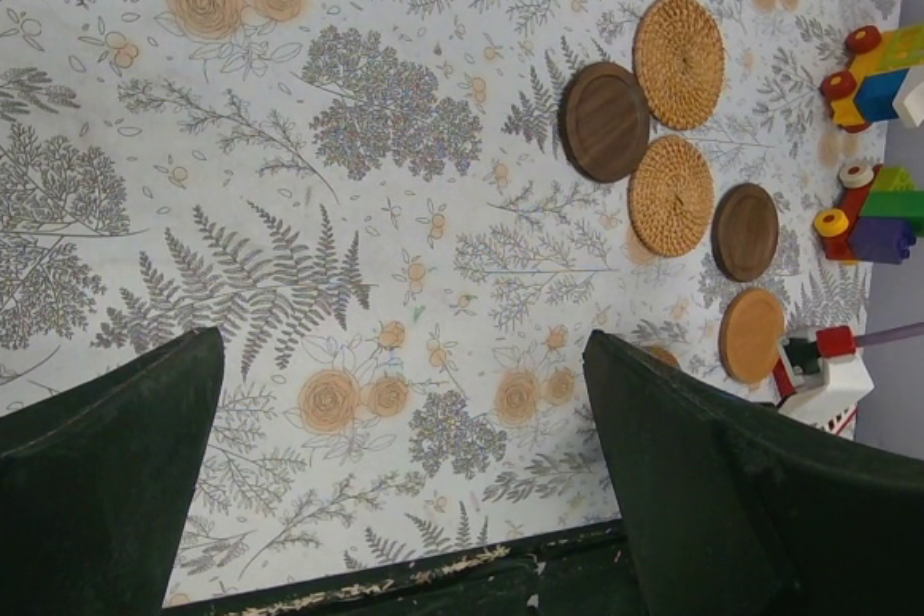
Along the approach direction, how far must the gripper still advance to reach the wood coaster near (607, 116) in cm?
~30.7 centimeters
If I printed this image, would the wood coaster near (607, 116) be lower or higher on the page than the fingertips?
higher
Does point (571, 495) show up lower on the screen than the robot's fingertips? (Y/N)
Y
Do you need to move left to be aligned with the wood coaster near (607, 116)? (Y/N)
N
